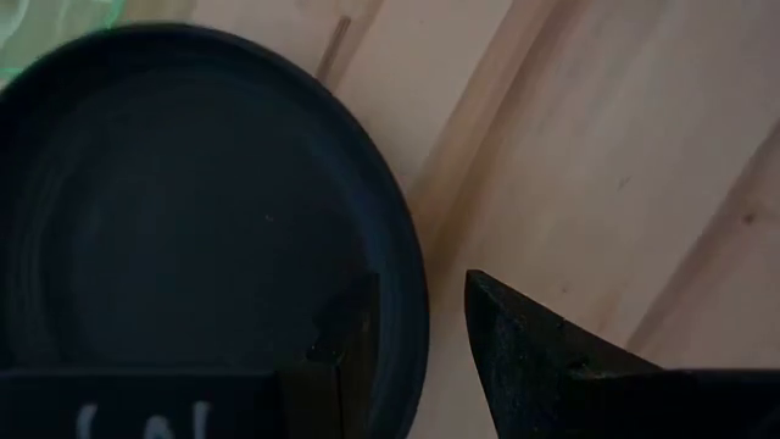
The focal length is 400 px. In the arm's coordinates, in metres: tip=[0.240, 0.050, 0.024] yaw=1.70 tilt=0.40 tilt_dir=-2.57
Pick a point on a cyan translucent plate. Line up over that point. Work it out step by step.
Cyan translucent plate: at (42, 23)
Spot straight below the gripper: (438, 276)
Error right in the picture ≈ -0.164 m
Error up in the picture ≈ 0.104 m
Picture right, in the arm's axes = (cos(yaw), sin(yaw)) = (cos(1.70), sin(1.70)) = (-0.129, 0.992)
Picture up, in the arm's axes = (-sin(yaw), cos(yaw)) = (-0.992, -0.129)
Move = error right * picture right + error up * picture up = -0.164 * (-0.129, 0.992) + 0.104 * (-0.992, -0.129) = (-0.082, -0.176) m
New position = tip + move = (0.240, 0.050) + (-0.082, -0.176) = (0.158, -0.126) m
Length of the move = sqrt((-0.082)^2 + (-0.176)^2) = 0.194 m
Already lined up (within 0.02 m)? 0.194 >= 0.02, so no
